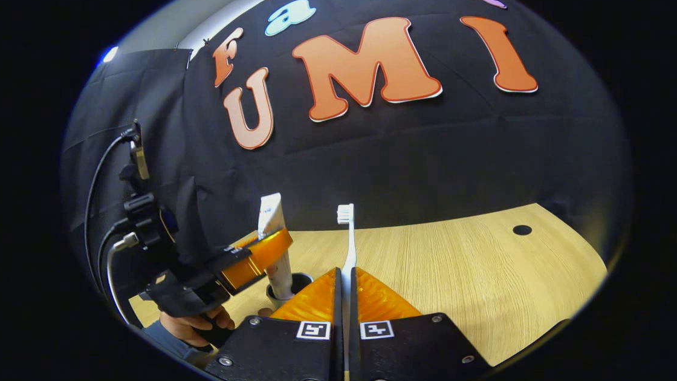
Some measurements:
Q: What's the length of the vector from point [203, 75] to point [321, 78] in centimeters?
A: approximately 72.1 centimetres
Q: Which is closer to where the photo was taken from, point [452, 294] or point [203, 75]?
A: point [452, 294]
Q: Could you estimate how far point [338, 281] is from the camera in centimeters?
A: approximately 12.3 centimetres
Q: Tell me the distance from the viewpoint to point [238, 204]. [centimeters]
A: approximately 76.2 centimetres
